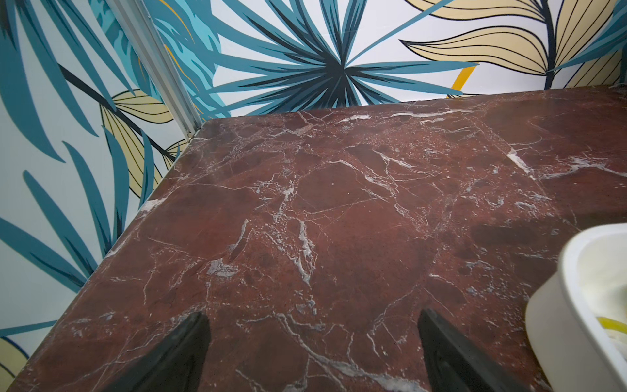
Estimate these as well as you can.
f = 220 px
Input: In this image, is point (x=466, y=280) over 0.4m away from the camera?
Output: No
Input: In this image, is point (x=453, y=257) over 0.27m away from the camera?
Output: No
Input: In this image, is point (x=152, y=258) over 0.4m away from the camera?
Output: No
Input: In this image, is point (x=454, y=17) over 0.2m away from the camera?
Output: Yes
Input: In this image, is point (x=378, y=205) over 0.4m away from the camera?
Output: No
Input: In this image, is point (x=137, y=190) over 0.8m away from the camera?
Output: No
